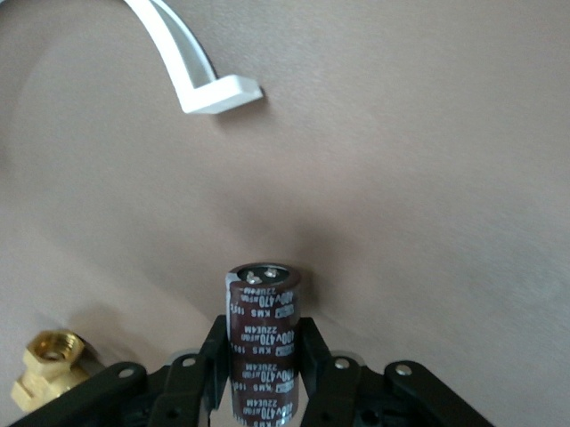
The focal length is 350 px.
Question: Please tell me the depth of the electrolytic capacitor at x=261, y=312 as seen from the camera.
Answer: 12.4 centimetres

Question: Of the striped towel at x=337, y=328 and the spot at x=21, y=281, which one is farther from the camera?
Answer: I can't find the striped towel in this picture.

